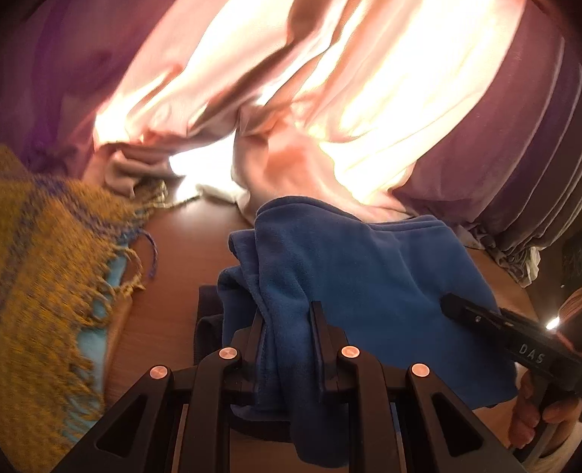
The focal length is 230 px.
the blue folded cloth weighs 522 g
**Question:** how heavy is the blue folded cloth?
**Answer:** 522 g

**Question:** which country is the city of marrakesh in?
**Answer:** marrakesh is in morocco.

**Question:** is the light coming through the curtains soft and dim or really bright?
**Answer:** really bright, partly blown out

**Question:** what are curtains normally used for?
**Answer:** they're used to block light and give privacy at a window.

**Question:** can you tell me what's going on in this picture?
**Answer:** a black gripper is at a folded blue cloth on a brown surface, with bright curtains behind it and a fringed yellow blanket off to the left.

**Question:** Compared with the point at (291,226), is the point at (316,389) closer to the camera? Yes or no?
**Answer:** yes

